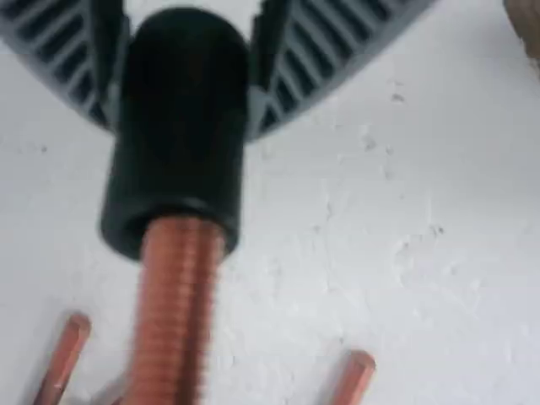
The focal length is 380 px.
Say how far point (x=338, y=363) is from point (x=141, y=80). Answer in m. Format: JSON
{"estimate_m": 0.199}

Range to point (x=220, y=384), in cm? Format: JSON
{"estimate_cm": 21.1}

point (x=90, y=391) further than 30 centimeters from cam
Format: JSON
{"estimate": false}

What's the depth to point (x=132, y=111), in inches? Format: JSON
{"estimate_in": 2.4}

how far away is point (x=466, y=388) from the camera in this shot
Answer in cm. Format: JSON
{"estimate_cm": 20.5}

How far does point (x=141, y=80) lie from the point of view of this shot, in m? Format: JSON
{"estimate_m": 0.061}

